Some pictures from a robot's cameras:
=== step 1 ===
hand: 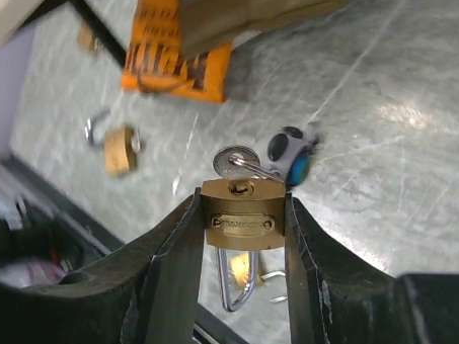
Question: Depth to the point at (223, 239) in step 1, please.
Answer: 100mm.

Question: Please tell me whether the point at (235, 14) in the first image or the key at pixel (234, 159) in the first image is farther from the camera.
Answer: That's the point at (235, 14) in the first image.

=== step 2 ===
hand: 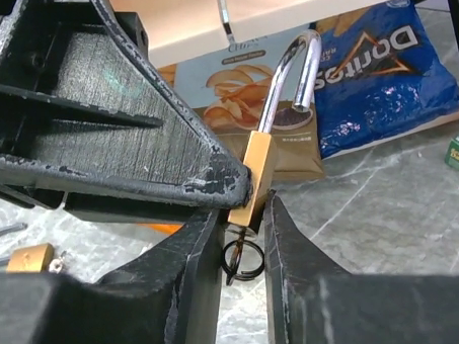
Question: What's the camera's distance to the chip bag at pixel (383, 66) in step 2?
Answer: Somewhere near 435mm.

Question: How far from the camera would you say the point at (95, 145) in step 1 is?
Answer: The depth is 654mm.

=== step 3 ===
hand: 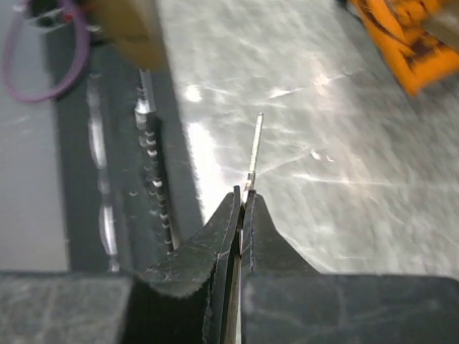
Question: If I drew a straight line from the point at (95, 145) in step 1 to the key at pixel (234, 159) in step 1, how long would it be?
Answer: approx 535mm

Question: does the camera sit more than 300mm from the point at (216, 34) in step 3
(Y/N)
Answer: Y.

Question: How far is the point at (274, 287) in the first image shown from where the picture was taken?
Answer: I'd say 33mm.

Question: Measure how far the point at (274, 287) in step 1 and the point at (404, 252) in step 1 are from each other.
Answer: Straight line: 349mm.

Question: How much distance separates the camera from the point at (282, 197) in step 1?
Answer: Roughly 137mm.

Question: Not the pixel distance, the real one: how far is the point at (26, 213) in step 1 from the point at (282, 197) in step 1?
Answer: Roughly 747mm.

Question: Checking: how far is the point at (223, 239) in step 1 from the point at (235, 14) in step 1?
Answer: ~354mm

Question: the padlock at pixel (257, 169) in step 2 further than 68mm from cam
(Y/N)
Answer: Y.

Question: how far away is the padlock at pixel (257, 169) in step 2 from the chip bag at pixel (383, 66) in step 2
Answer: That's roughly 369mm.

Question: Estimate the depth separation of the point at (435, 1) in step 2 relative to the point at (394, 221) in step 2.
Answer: Just about 130mm.

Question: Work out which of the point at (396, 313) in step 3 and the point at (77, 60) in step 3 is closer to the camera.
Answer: It looks like the point at (396, 313) in step 3 is nearer.

